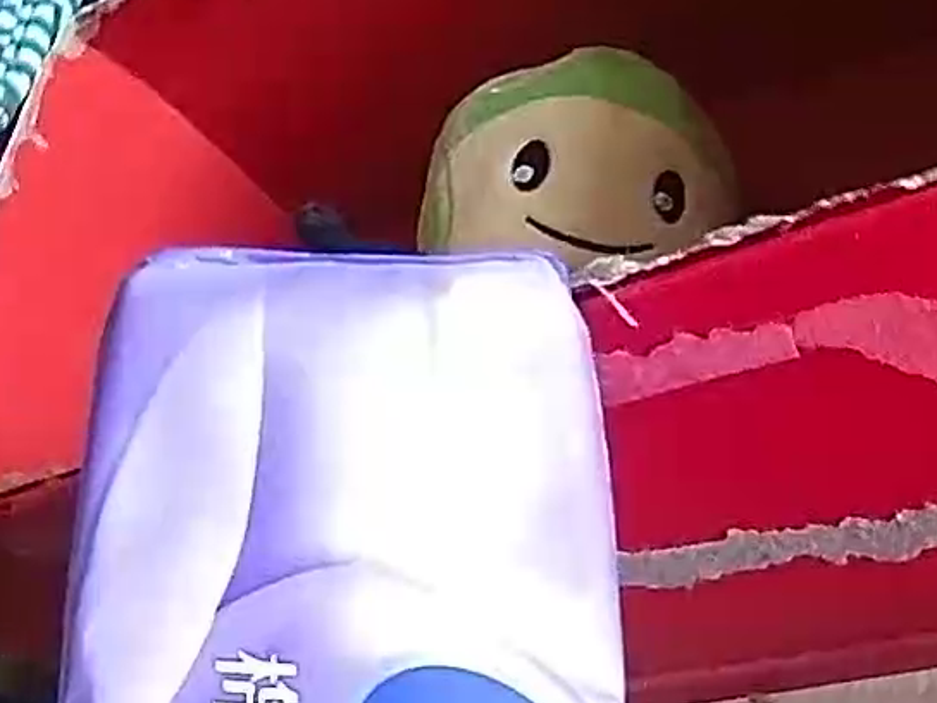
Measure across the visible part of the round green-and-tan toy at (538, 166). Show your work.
Actual size ≈ 6.6 cm
Endpoints: (425, 187), (718, 135)
Size in pixels = √((718 - 425)² + (187 - 135)²) = 298 px
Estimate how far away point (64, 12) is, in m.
0.715
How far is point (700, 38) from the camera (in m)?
0.309
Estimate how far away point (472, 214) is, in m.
0.263
